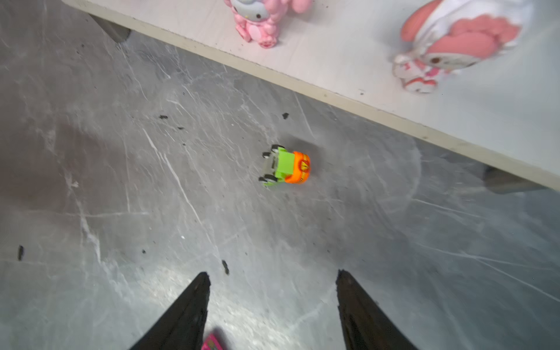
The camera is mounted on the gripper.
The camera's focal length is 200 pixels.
Prompt: Could you tell me the side and height adjustment to line the gripper up with the orange drum, in millimeters? Answer in a sentence.
Response: In the plane at right angles to the fingers, the tool must move to align with the orange drum by 26 millimeters right and 15 millimeters up.

Prompt: From where this photo was taken, how far away is the orange drum, in millimeters? Answer in a sentence.
Response: Measured from the camera, the orange drum is 168 millimeters away.

